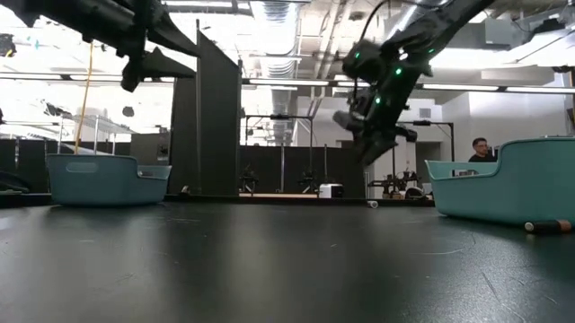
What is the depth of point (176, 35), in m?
0.40
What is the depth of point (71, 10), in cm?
35.9
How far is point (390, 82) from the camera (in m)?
0.51
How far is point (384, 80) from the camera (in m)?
0.52
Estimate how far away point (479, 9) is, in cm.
47.8
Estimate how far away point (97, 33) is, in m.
0.38
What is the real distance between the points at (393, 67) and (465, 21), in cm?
13.8
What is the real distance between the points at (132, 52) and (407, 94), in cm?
44.1
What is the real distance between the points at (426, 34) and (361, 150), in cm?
21.8
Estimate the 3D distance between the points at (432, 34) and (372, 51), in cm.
9.9
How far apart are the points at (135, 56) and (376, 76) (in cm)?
39.9
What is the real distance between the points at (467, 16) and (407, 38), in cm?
10.2
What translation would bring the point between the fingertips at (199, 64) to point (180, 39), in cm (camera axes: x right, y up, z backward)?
-1.4, 2.0, 4.0
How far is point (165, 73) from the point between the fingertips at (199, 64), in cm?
5.0
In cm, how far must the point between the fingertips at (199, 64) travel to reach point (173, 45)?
5.2
